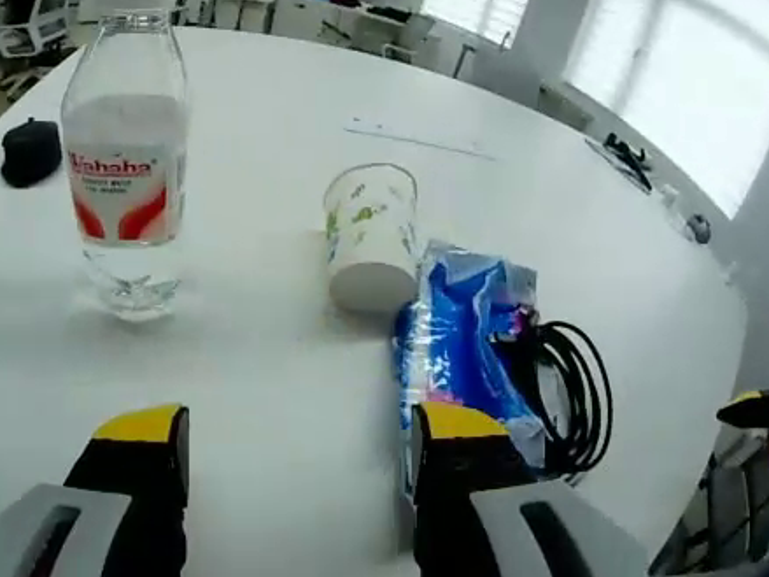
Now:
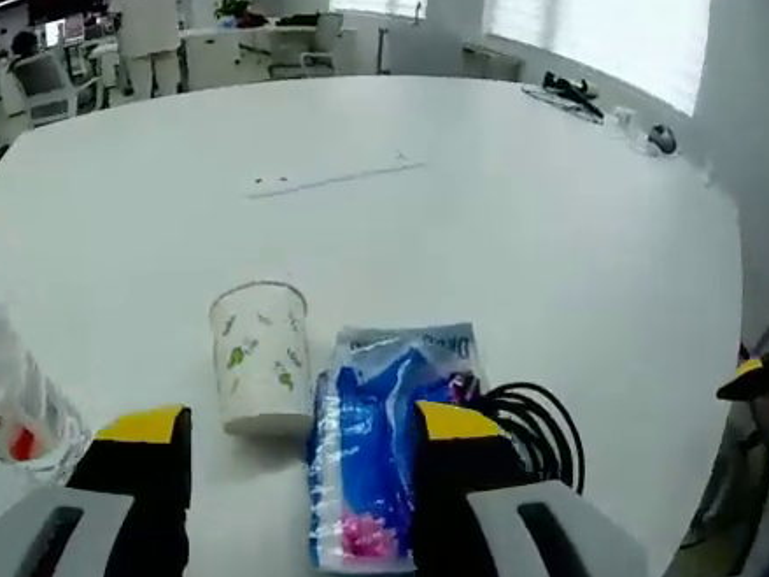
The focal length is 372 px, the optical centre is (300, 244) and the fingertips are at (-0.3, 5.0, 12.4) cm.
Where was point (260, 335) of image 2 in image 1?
[388, 202]
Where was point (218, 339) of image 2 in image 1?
[341, 204]
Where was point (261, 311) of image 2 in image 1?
[391, 184]
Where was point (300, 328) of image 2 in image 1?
[415, 213]
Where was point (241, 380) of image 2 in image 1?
[368, 233]
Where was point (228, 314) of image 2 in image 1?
[357, 183]
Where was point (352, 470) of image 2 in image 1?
[440, 354]
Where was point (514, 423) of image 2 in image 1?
[556, 359]
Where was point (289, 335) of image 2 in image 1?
[410, 212]
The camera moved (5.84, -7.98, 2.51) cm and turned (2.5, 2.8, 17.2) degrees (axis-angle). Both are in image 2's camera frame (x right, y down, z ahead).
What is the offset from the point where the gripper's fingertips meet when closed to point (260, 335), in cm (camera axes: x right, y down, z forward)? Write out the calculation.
Same point in image 1: (388, 202)
Lens distortion: small
With the camera's turn undone = (388, 202) rotated by (-2.5, -2.8, -17.2) degrees = (355, 197)
Shift in y = 197 - 335 = -138 px
Pixels from centre = 197 - 244 = -47 px
Depth = (focal length * move down - pixels from centre * move ahead) / shift = (372 * (-7.98) - (-47) * 2.51) / (-138) = (-2968.56 - (-117.97)) / (-138) = -2850.59 / (-138) = 20.7 cm
Right of the camera ≈ -2.3 cm
Down from the camera ≈ 5.2 cm
Offset = (right, down, depth) - fingertips = (-2.3, 5.2, 20.7) - (-0.3, 5.0, 12.4) = (-2.0, 0.2, 8.3) cm
Between the fingers? no
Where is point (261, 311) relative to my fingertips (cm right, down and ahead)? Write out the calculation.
Same point in image 1: (391, 184)
Lens distortion: small
With the camera's turn undone = (391, 184) rotated by (-2.5, -2.8, -17.2) degrees = (353, 180)
Shift in y = 180 - 311 = -131 px
Pixels from centre = 180 - 244 = -64 px
Depth = (focal length * move down - pixels from centre * move ahead) / shift = (372 * (-7.98) - (-64) * 2.51) / (-131) = (-2968.56 - (-160.64)) / (-131) = -2807.92 / (-131) = 21.4 cm
Right of the camera = (x - centre x) * depth / focal length = (261 - 300) * 21.4 / 372 = -2.2 cm
Down from the camera = (y - centre y) * depth / focal length = (311 - 244) * 21.4 / 372 = 3.9 cm
Offset = (right, down, depth) - fingertips = (-2.2, 3.9, 21.4) - (-0.3, 5.0, 12.4) = (-1.9, -1.1, 9.0) cm
Between the fingers? no
